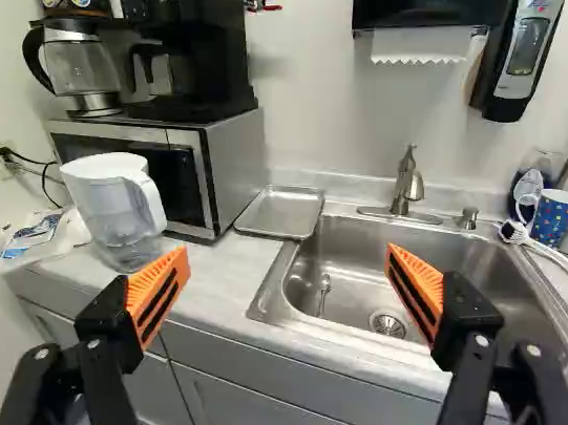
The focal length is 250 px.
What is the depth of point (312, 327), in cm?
46.6
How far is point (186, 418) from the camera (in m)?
0.746
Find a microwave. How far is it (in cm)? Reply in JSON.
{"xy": [208, 170], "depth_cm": 57.8}
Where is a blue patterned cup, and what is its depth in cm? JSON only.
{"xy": [559, 209], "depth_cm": 59.5}
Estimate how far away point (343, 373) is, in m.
0.424
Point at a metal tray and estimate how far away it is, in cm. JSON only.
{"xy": [286, 210], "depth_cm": 84.9}
